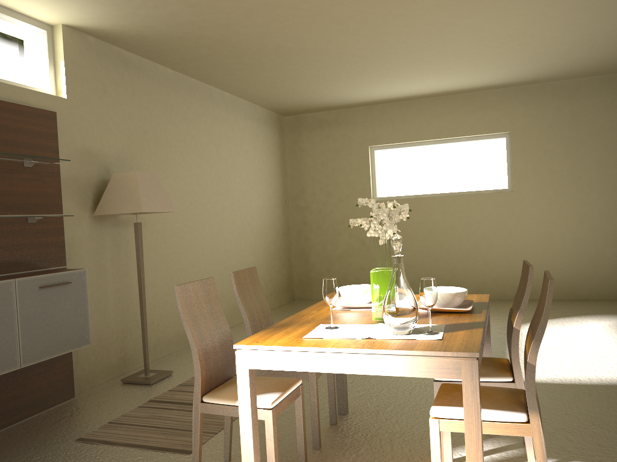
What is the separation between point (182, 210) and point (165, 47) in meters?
1.69

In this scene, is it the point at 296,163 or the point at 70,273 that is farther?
the point at 296,163

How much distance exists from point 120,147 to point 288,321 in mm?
2984

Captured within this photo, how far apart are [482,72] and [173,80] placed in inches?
146

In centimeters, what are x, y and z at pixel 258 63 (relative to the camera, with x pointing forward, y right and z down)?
(568, -54, -178)

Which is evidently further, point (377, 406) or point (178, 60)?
point (178, 60)

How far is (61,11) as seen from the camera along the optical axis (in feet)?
13.4

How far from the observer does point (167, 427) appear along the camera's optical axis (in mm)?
3481

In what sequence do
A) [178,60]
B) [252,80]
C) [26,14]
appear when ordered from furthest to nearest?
[252,80], [178,60], [26,14]

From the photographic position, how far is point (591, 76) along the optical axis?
23.3 ft

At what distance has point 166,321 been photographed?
17.9 feet

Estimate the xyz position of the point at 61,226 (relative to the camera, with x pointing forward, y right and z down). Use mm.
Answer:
(4167, -1924, -35)

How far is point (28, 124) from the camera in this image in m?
3.92

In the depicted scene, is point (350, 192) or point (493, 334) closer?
point (493, 334)

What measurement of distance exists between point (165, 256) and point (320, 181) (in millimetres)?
3582

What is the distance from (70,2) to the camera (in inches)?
154

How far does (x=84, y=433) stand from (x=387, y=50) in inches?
173

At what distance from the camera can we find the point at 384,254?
8.18m

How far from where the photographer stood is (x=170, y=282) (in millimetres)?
5544

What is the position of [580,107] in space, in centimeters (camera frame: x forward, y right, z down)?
(717, 365, -166)

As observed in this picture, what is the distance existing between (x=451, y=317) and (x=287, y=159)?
6362 mm

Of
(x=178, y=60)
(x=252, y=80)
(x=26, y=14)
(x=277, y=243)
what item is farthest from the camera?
(x=277, y=243)

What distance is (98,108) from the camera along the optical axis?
4.66 m
